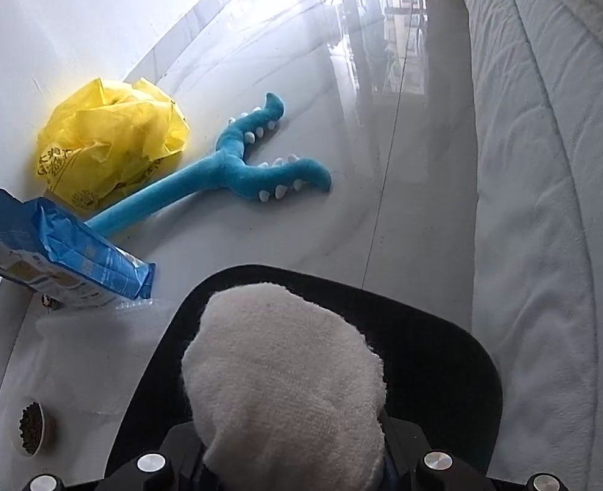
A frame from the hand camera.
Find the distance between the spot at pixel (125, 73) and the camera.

0.874 meters.

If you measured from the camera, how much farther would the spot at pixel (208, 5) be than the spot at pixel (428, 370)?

0.936 meters.

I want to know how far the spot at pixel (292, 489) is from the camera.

0.072 meters.

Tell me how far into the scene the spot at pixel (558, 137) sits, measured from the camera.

0.155 meters.

